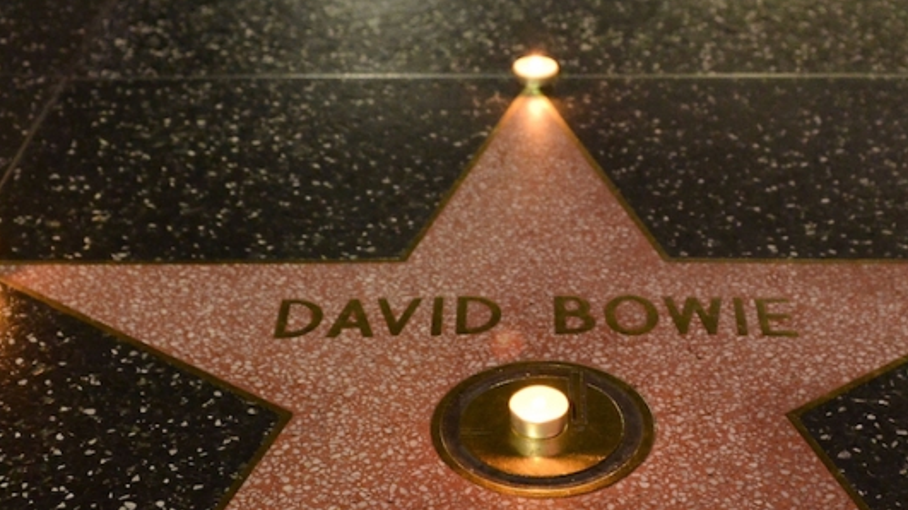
depth of the recessed brass ring at (549, 459)
Give it in feet. -> 4.1
Let me know the depth of point (660, 502). Give it in feet. -> 4.0
What distance separates point (532, 442) from the camera (feet)? -> 4.1
What's the distance from my viewpoint to point (778, 430) (feet)? -> 4.2
Say the depth of point (905, 433). Give it in feet. -> 4.2
